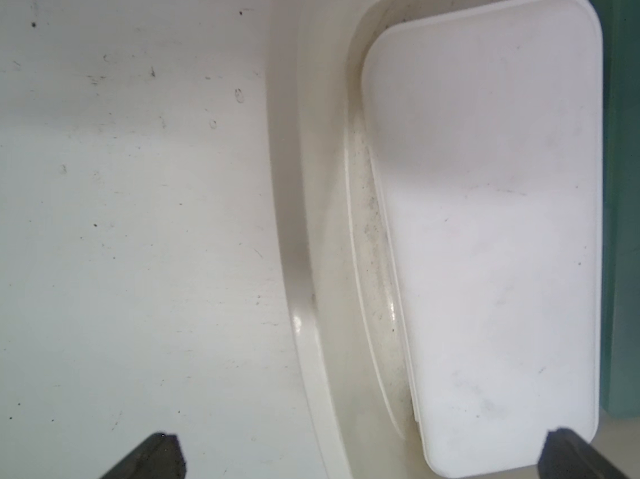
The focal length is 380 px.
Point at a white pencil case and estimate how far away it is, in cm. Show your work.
Pixel: (485, 221)
Edges: (474, 8), (533, 463)
Size in pixels = √((533 − 474)² + (463 − 8)²) = 459 px
Actual size ≈ 19.8 cm
Depth = focal length × actual size / size in pixels = 380 × 19.8 / 459 = 16.4 cm
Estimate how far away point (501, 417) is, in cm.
18.5
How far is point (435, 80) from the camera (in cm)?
14.2
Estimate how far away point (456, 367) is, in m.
0.175
